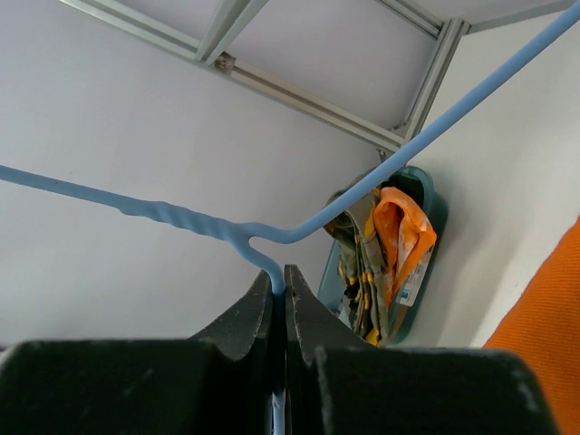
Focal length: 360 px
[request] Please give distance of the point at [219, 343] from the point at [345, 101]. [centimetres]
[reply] 79.4
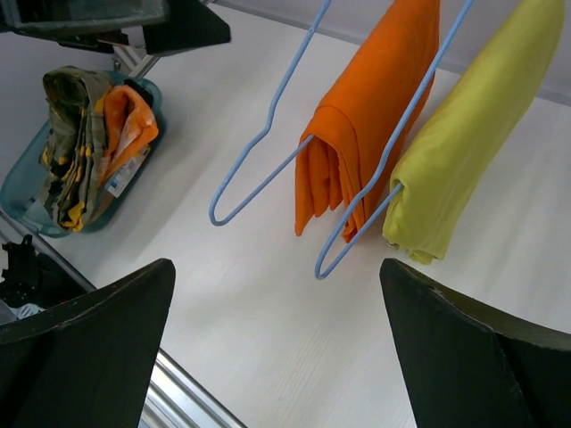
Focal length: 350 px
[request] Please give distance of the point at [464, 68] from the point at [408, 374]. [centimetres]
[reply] 69.5
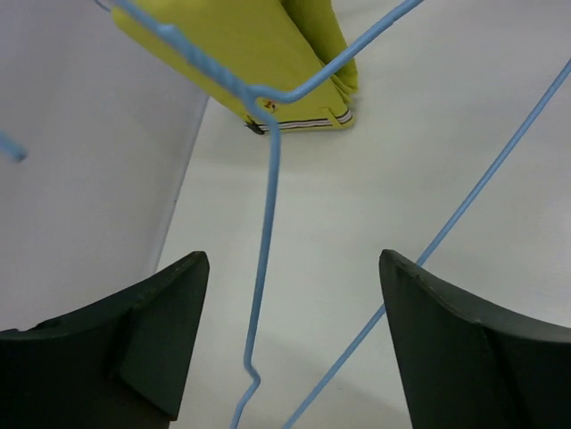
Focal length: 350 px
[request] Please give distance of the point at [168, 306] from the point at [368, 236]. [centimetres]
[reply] 39.1
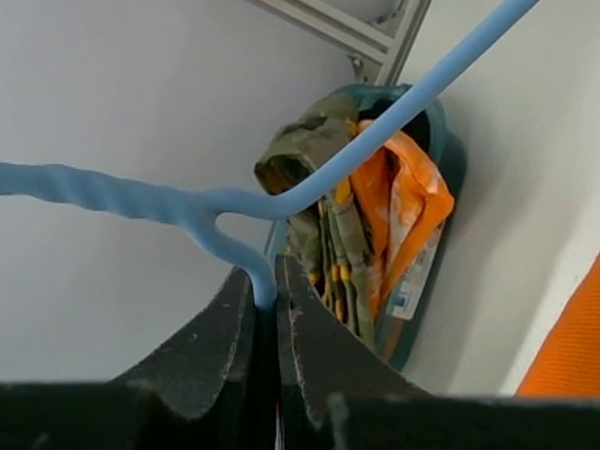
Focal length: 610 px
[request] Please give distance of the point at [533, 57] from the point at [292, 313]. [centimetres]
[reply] 63.3
